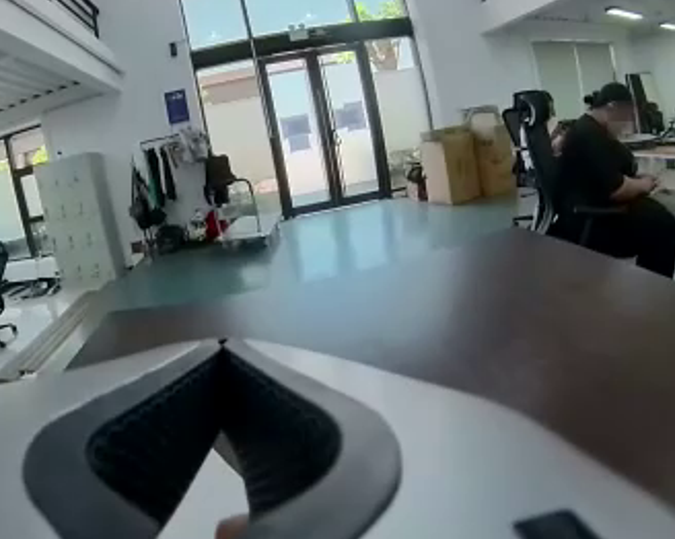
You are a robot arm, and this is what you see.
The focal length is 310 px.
Question: Would you say the spot at pixel (180,252) sits under 8 metres away from the camera? Reply YES or NO.
Answer: YES

Question: depth of the spot at pixel (46,177)
Tell me briefly.
Answer: Depth: 2.70 metres.

Question: I'd like to know how much farther the spot at pixel (400,173) is than the spot at pixel (359,252) from where the camera is. Tell me briefly.
Answer: 1.77 metres.

Question: Next: the spot at pixel (114,81) or the spot at pixel (270,48), which is closer to the camera? Answer in a sentence.
Answer: The spot at pixel (114,81) is nearer the lens.

